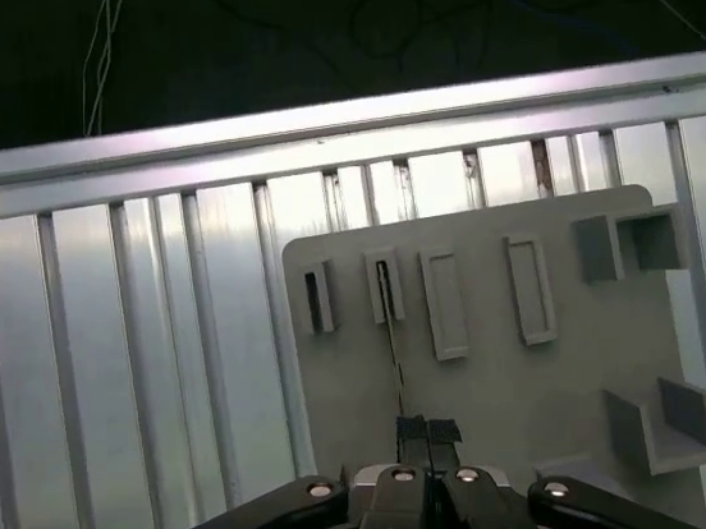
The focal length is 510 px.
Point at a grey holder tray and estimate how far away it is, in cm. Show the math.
Location: (531, 316)
Edges: (308, 413), (677, 354)
Apparent size = √((677 - 308)² + (413 - 354)²) = 374 px
True size ≈ 20.6 cm
Distance from the camera = focal length × true size / apparent size = 510 × 20.6 / 374 = 28.1 cm
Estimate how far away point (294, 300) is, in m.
0.272
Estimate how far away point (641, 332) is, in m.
0.279
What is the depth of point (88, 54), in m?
1.112
